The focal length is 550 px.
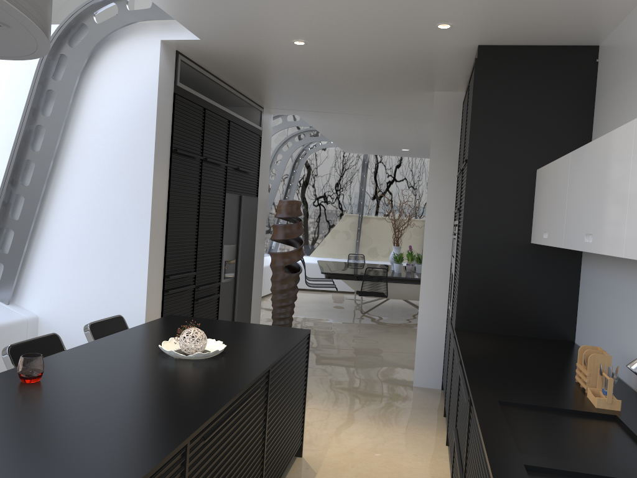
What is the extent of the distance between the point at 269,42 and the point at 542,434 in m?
3.29

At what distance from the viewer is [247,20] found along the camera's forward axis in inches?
147

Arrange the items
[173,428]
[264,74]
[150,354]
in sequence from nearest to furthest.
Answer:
[173,428] < [150,354] < [264,74]

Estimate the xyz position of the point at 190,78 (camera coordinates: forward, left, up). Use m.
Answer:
(5.48, 1.28, 1.60)

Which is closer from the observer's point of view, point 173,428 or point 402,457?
point 173,428

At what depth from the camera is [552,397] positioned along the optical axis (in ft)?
8.18

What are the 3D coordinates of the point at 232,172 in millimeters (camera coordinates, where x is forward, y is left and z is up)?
(5932, 926, 719)

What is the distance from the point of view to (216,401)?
2.14 meters

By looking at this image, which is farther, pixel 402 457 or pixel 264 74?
pixel 264 74

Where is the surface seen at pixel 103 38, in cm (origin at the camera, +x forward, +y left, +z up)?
(433, 169, 157)

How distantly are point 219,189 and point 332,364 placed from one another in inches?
89.2

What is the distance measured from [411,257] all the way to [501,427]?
7.95m

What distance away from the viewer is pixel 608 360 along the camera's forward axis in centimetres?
258

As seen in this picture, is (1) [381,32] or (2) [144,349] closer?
(2) [144,349]

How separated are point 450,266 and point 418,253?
285 inches

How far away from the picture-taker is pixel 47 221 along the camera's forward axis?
4.56 metres

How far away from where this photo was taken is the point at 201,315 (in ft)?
17.9

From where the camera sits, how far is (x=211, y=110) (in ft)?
17.3

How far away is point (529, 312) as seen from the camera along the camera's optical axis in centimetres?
389

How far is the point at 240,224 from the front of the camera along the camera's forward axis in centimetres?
624

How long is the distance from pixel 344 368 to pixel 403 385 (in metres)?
0.76

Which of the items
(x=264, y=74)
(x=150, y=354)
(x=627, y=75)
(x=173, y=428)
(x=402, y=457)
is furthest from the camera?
(x=264, y=74)

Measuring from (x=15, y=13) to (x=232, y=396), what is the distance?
1.60m
